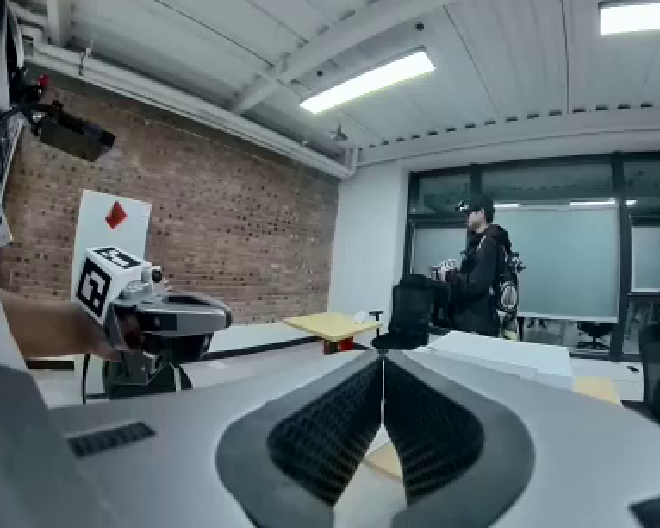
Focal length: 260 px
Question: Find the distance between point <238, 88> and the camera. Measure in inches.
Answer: 97.1in

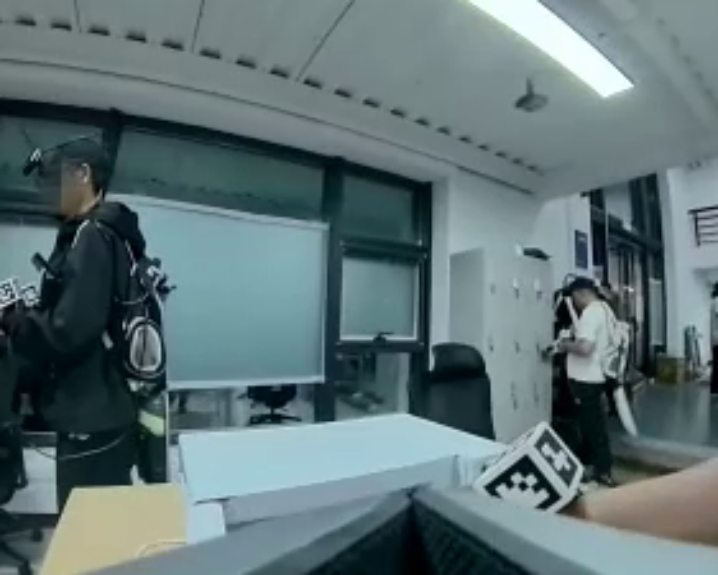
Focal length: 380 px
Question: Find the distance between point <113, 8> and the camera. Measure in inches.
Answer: 71.2in

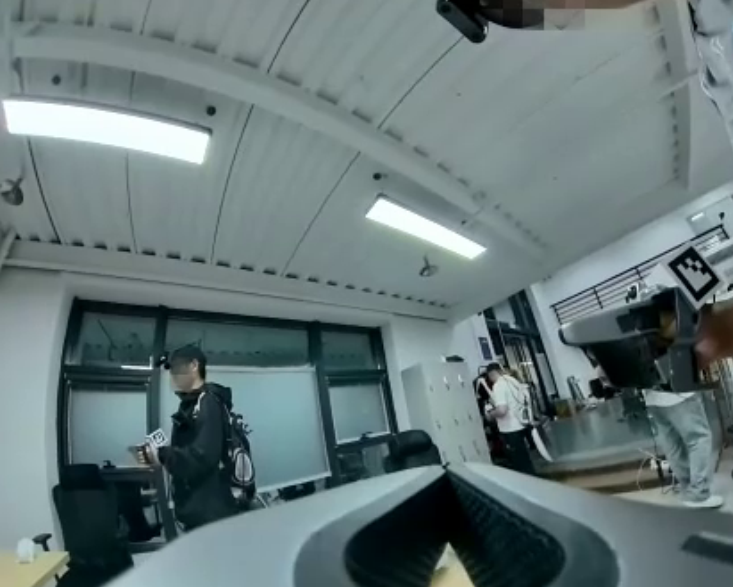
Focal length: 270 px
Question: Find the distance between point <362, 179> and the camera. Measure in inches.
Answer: 80.0in

